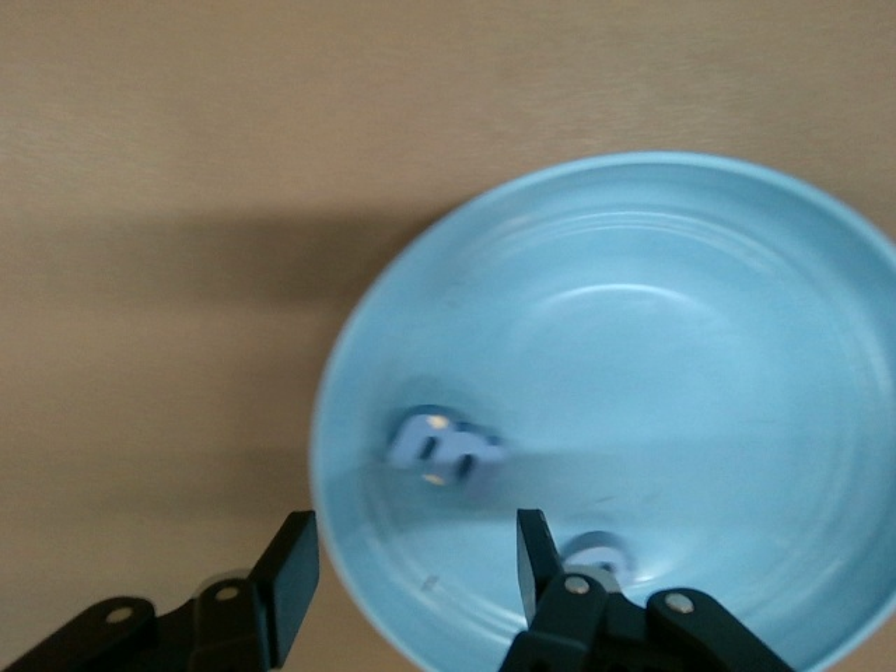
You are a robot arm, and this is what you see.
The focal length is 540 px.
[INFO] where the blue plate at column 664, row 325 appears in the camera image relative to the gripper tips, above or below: Above.
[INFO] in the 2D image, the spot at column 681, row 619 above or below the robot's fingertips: Below.
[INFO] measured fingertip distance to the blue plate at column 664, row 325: 104 mm.
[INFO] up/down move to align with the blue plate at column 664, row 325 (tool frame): Up: 62 mm.
